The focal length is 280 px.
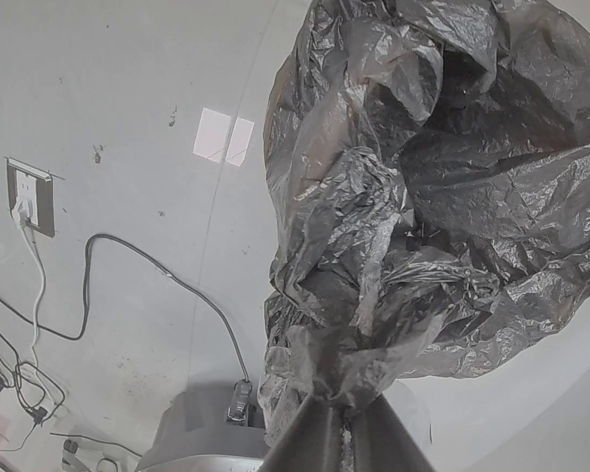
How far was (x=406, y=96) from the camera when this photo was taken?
0.091 metres

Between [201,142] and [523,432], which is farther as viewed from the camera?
[523,432]

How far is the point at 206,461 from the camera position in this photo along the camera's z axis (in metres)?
0.327

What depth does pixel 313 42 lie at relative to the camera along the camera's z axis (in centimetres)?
10.7

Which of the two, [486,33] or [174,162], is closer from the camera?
[486,33]

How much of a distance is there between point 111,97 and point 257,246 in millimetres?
293

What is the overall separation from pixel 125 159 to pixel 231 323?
1.034 ft

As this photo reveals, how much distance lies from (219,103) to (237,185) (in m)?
0.108

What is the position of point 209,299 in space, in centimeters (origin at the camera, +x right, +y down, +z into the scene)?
(-14.6, 10.5, 46.4)

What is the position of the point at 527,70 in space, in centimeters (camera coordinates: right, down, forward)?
(10.6, -7.9, 9.0)

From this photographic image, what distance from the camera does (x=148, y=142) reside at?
1.152 ft

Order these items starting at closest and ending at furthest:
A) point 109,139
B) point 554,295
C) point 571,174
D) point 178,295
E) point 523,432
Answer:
1. point 571,174
2. point 554,295
3. point 109,139
4. point 178,295
5. point 523,432

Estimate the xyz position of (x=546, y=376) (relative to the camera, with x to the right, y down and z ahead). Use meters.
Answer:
(0.765, 0.453, 0.598)

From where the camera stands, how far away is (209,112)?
1.090 ft

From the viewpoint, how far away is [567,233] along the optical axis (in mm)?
130

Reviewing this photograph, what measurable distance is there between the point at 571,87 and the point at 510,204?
0.255 ft

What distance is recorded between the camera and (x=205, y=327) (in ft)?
1.625

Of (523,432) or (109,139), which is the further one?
(523,432)

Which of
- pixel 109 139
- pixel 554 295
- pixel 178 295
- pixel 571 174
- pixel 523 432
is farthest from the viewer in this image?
pixel 523 432

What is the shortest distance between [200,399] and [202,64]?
1.819ft

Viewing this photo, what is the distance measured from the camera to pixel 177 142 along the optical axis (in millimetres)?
350

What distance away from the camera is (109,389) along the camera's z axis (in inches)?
24.81

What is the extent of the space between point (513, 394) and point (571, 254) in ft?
2.747
